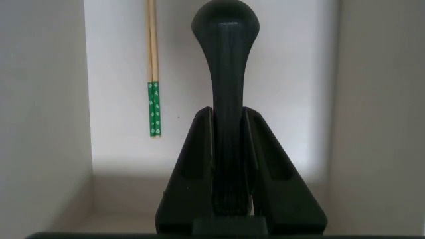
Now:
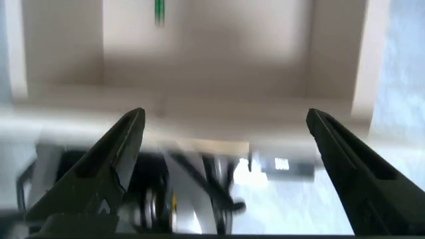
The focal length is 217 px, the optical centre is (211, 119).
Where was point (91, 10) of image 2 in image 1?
[75, 135]
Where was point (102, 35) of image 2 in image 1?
[90, 152]
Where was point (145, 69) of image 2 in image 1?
[142, 184]
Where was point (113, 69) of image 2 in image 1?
[104, 186]
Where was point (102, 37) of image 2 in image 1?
[90, 154]
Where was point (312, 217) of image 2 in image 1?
out of view
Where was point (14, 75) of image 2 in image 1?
out of view
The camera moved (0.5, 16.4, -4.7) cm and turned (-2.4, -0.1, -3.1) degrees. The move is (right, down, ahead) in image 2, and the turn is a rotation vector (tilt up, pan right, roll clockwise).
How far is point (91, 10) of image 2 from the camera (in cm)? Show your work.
In image 1: (75, 135)
Lens distortion: small
Without the rotation = (75, 135) rotated by (2.4, 0.1, 3.1) degrees = (75, 119)
Shift in y = 119 − 10 = 109 px
Pixels from centre = 119 − 119 = 0 px
Depth = (focal length × move down − pixels from centre × move ahead) / shift = (217 × 16.4 − 0 × (-4.7)) / 109 = (3558.8 − 0) / 109 = 3558.8 / 109 = 32.6 cm
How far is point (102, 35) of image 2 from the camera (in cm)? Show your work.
In image 1: (90, 152)
Lens distortion: small
Without the rotation = (90, 152) rotated by (2.4, 0.1, 3.1) degrees = (90, 136)
Shift in y = 136 − 35 = 101 px
Pixels from centre = 136 − 119 = 17 px
Depth = (focal length × move down − pixels from centre × move ahead) / shift = (217 × 16.4 − 17 × (-4.7)) / 101 = (3558.8 − (-79.9)) / 101 = 3638.7 / 101 = 36.0 cm
